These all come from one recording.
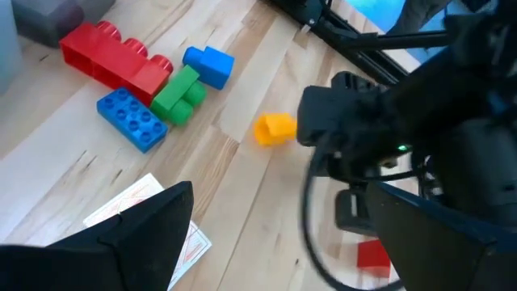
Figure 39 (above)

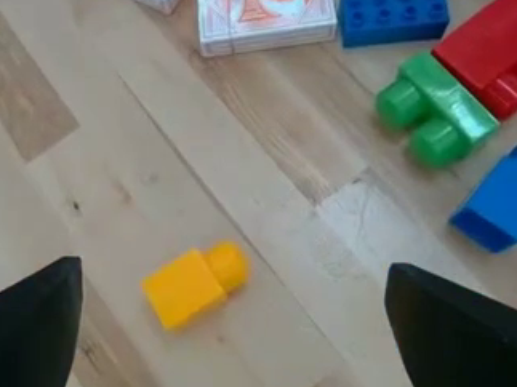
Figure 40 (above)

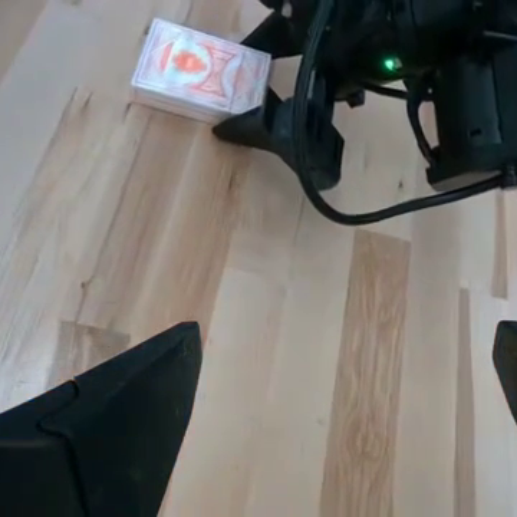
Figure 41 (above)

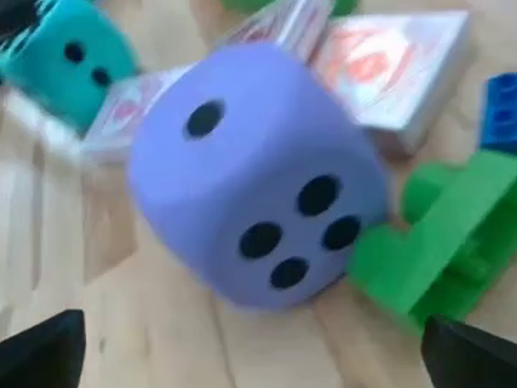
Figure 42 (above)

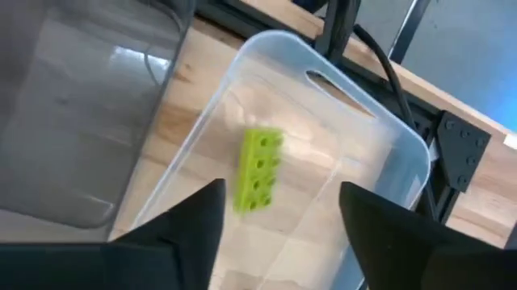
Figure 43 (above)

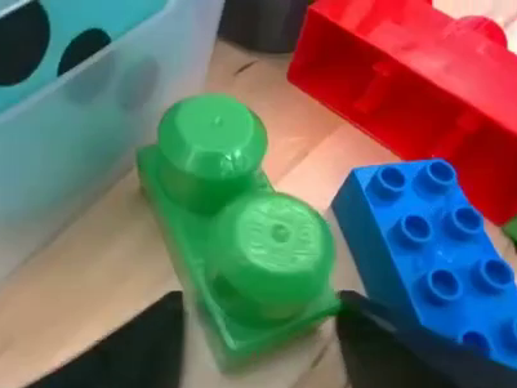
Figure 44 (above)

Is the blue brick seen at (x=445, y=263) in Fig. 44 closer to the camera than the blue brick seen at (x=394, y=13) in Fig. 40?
Yes.
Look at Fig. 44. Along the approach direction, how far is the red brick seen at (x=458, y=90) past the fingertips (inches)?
1.5 inches.
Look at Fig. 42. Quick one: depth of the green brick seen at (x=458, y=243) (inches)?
5.8 inches.
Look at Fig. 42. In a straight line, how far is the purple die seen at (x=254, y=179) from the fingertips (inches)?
2.3 inches.
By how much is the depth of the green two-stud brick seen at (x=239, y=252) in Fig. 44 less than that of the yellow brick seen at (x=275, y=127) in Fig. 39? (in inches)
9.7 inches.
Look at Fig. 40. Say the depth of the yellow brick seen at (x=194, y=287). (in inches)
11.3 inches.
